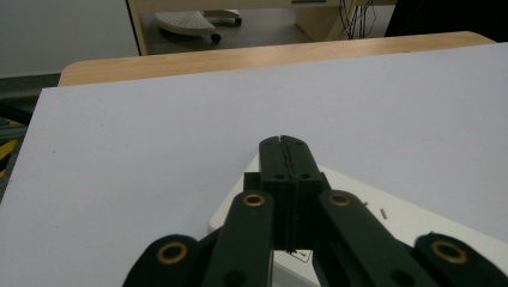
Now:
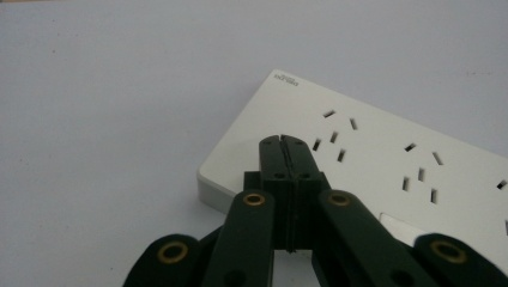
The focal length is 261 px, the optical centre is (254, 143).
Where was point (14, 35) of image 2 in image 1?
[72, 111]
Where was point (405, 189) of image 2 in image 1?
hidden
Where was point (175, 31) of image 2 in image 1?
[191, 106]
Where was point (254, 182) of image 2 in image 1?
on the gripper
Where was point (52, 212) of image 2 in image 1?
[101, 251]
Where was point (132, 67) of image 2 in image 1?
[158, 137]
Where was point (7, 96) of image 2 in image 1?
[68, 160]
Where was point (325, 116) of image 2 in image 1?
hidden
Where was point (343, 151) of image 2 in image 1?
hidden
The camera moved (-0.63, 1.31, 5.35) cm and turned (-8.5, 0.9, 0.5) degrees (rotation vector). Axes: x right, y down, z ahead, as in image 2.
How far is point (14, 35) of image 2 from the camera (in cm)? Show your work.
Match in image 1: (72, 111)
Lens distortion: small
Without the rotation = (72, 111) rotated by (8.5, -0.9, -0.5) degrees = (60, 72)
Parallax in x = 60 − 14 = 46 px
Pixels from centre = 60 − 254 = -194 px
Depth = (focal length × move right − pixels from centre × move ahead) / parallax = (261 × (-0.63) − (-194) × 5.35) / 46 = (-164.43 − (-1037.9)) / 46 = 873.47 / 46 = 19.0 cm
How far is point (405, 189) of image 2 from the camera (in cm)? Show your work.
Match in image 1: hidden, so can't triangulate
Depth ≈ 12.0 cm
